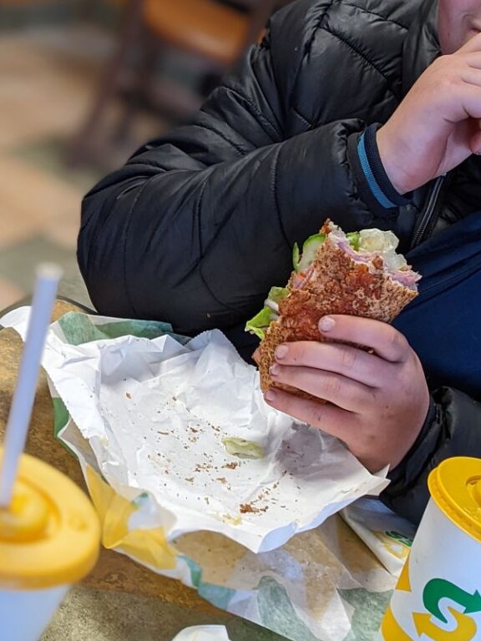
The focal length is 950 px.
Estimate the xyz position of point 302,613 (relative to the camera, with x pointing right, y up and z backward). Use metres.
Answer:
(0.06, -0.28, -0.90)

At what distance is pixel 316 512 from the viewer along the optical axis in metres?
0.96

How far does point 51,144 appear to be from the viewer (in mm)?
4558

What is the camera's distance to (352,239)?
1.10 meters

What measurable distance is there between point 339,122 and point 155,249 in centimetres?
30

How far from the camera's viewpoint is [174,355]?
1180 millimetres

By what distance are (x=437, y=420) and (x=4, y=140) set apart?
3.65 meters

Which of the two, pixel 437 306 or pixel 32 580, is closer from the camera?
pixel 32 580

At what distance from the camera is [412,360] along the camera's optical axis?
1.08 meters

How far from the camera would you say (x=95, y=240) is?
1369 mm

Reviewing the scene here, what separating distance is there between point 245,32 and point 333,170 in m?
3.56

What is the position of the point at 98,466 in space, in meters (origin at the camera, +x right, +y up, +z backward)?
(-0.14, -0.14, -0.93)

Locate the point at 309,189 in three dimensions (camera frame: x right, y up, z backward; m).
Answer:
(0.08, 0.16, -1.16)

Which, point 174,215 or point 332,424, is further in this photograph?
point 174,215

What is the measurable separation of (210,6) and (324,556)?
4207mm

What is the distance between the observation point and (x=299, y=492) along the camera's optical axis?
1.01 m

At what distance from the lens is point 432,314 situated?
50.3 inches

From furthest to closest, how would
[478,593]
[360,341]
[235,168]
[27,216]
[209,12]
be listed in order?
[209,12] → [27,216] → [235,168] → [360,341] → [478,593]

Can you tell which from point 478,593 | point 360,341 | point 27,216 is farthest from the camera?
point 27,216

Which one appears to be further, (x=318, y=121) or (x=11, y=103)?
(x=11, y=103)

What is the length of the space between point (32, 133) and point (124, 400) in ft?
12.4

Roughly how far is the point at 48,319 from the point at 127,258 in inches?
31.2

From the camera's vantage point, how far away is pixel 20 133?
4.57m
